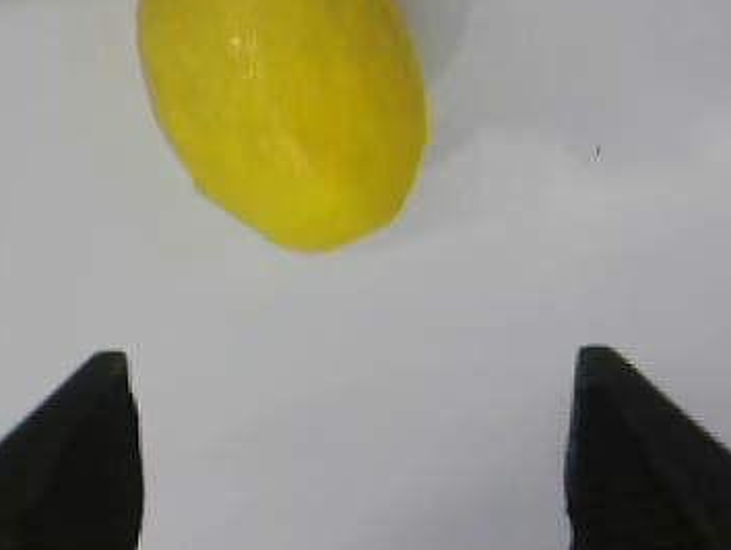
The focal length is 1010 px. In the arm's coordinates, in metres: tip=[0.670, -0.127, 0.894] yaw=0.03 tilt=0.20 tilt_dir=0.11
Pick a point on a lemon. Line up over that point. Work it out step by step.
Lemon: pixel (281, 69)
Spot straight below the gripper: (270, 204)
Gap right in the picture ≈ 0.003 m
Gap up in the picture ≈ 0.024 m
Picture right, in the arm's axes = (cos(yaw), sin(yaw)) = (cos(0.03), sin(0.03)) = (1.000, 0.030)
Picture up, in the arm's axes = (-sin(yaw), cos(yaw)) = (-0.030, 1.000)
Move = gap right · picture right + gap up · picture up = 0.003 · (1.000, 0.030) + 0.024 · (-0.030, 1.000) = (0.002, 0.024) m
Goal = tip + move = (0.670, -0.127) + (0.002, 0.024) = (0.672, -0.103) m
Distance to move = √(0.002² + 0.024²) = 0.024 m
Lined up to begin with (within 0.02 m)? 0.024 ≥ 0.02, so no
